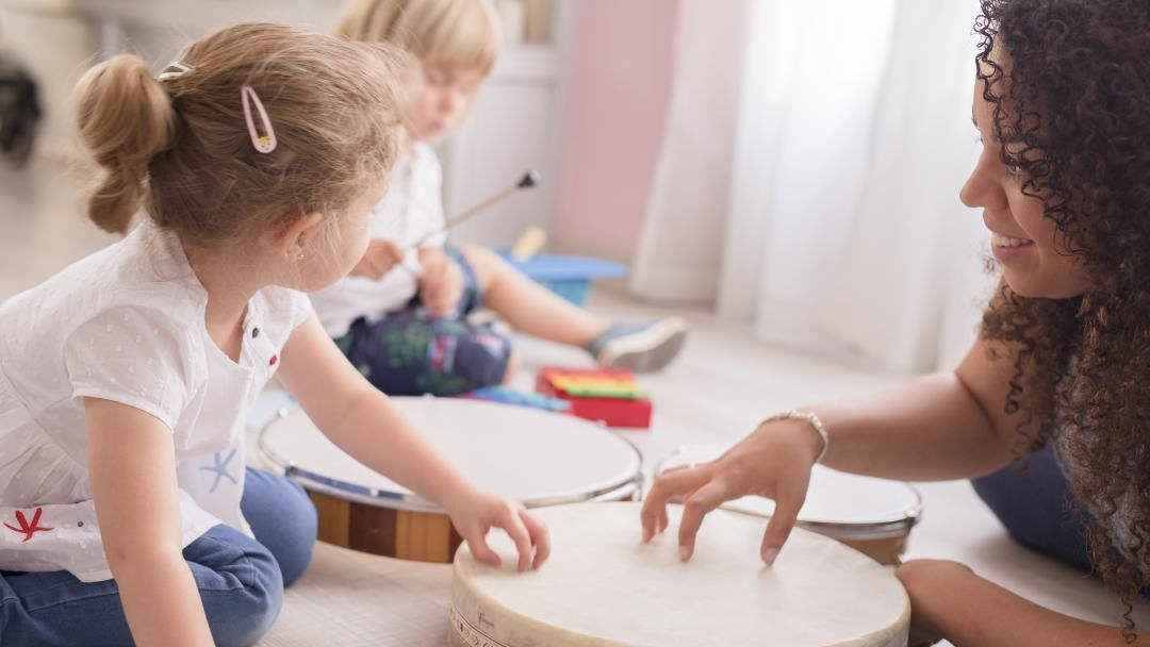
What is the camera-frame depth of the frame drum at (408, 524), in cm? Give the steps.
Edge pixels: (263, 455), (642, 455)
True size parallel to the image plane: about 35.1 cm
Size in pixels = 642 - 263 = 379 px
Focal length: about 1320 px
Distance = focal length * true size / size in pixels = 1320 * 35.1 / 379 = 122.2 cm
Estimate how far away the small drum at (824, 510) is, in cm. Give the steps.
Edge pixels: (675, 450), (911, 532)
True size parallel to the image plane: about 23.1 cm
Size in pixels = sqrt((911 - 675)^2 + (532 - 450)^2) = 250 px
Distance = focal length * true size / size in pixels = 1320 * 23.1 / 250 = 122.0 cm
